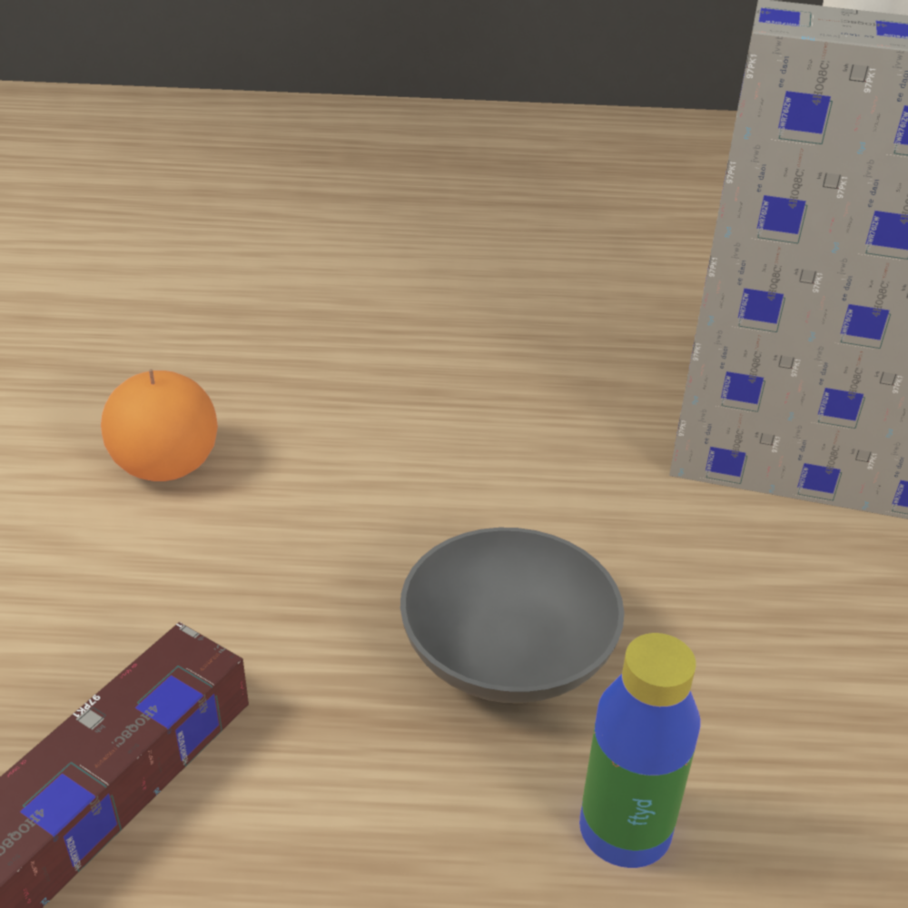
- depth of the bottle at pixel (641, 754)
Use a full sentence.
- The bottle at pixel (641, 754) lies at roughly 51.1 centimeters from the camera.
- Which one is closer up, the point at (212, 241) or the point at (736, 123)? Use a full sentence.
- Comparing how far the point at (212, 241) and the point at (736, 123) are from the camera, the nearer is the point at (736, 123).
- Give the depth of the bowl at pixel (511, 614) relative to the camera. Use a full sentence.
- The bowl at pixel (511, 614) has a depth from the camera of 68.5 centimeters.
- Which is the more faraway one, the point at (180, 784) or the point at (236, 522)? Use a full sentence.
- Comparing how far the point at (180, 784) and the point at (236, 522) are from the camera, the farther is the point at (236, 522).
